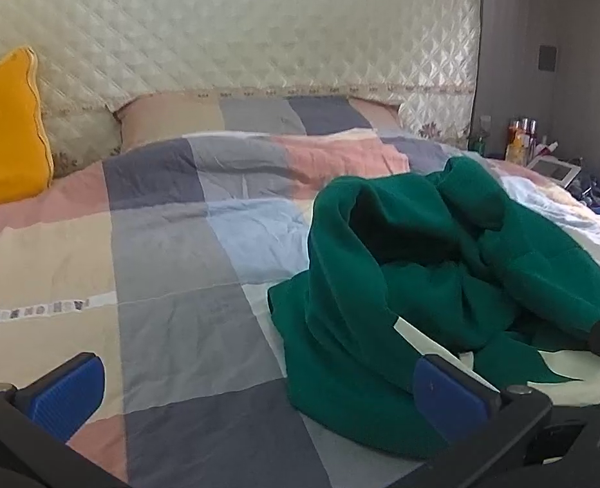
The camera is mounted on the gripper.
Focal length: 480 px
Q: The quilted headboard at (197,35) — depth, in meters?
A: 1.043
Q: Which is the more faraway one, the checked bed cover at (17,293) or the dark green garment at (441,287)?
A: checked bed cover
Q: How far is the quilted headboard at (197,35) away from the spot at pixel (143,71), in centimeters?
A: 15.2
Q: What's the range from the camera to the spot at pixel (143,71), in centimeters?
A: 103.1
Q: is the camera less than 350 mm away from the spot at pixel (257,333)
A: no
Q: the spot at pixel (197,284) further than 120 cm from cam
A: no
